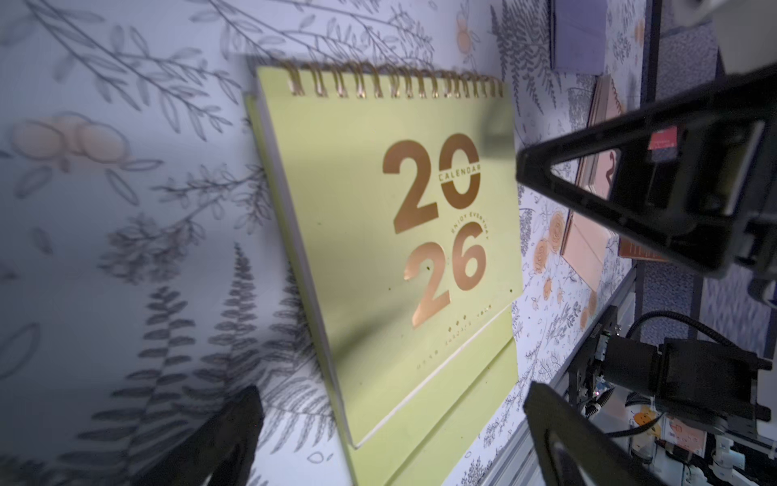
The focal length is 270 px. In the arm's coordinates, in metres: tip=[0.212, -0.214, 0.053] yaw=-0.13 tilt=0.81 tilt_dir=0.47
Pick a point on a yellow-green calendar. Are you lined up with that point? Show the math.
Yellow-green calendar: pixel (389, 152)
Where the gripper would land if lowered vertically: (359, 372)
Offset right in the picture ≈ 0.013 m
Offset up in the picture ≈ 0.083 m
Picture right, in the arm's axes = (cos(yaw), sin(yaw)) = (cos(-0.13), sin(-0.13)) = (0.992, -0.130)
Picture up, in the arm's axes = (-sin(yaw), cos(yaw)) = (0.130, 0.992)
Move = offset right × picture right + offset up × picture up = 0.013 × (0.992, -0.130) + 0.083 × (0.130, 0.992) = (0.024, 0.081) m
Target = tip + move = (0.212, -0.214) + (0.024, 0.081) = (0.236, -0.133) m
Distance to move = √(0.024² + 0.081²) = 0.084 m
Lined up (within 0.02 m)? 0.084 ≥ 0.02, so no
